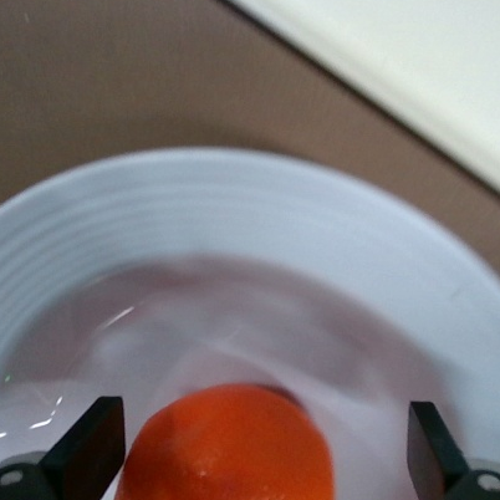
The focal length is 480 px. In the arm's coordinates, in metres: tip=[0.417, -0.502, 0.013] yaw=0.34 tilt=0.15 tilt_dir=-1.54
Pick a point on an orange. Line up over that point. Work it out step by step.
Orange: at (225, 463)
Spot straight below the gripper: (267, 427)
Gap right in the picture ≈ -0.008 m
Gap up in the picture ≈ 0.011 m, after correcting for the viewing angle (in raw pixels, the point is below the landing spot)
Picture right, in the arm's axes = (cos(yaw), sin(yaw)) = (cos(0.34), sin(0.34)) = (0.943, 0.333)
Picture up, in the arm's axes = (-sin(yaw), cos(yaw)) = (-0.333, 0.943)
Move = gap right × picture right + gap up × picture up = -0.008 × (0.943, 0.333) + 0.011 × (-0.333, 0.943) = (-0.011, 0.008) m
New position = tip + move = (0.417, -0.502) + (-0.011, 0.008) = (0.406, -0.494) m
Length of the move = √((-0.011)² + 0.008²) = 0.014 m
Already lined up (within 0.02 m)? 0.014 < 0.02, so yes
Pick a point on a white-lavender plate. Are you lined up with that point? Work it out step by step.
White-lavender plate: at (269, 208)
Spot straight below the gripper: (267, 427)
Gap right in the picture ≈ 0.004 m
Gap up in the picture ≈ 0.077 m
Picture right, in the arm's axes = (cos(yaw), sin(yaw)) = (cos(0.34), sin(0.34)) = (0.943, 0.333)
Picture up, in the arm's axes = (-sin(yaw), cos(yaw)) = (-0.333, 0.943)
Move = gap right × picture right + gap up × picture up = 0.004 × (0.943, 0.333) + 0.077 × (-0.333, 0.943) = (-0.022, 0.074) m
New position = tip + move = (0.417, -0.502) + (-0.022, 0.074) = (0.395, -0.428) m
Length of the move = √((-0.022)² + 0.074²) = 0.077 m
Lined up (within 0.02 m)? 0.077 ≥ 0.02, so no
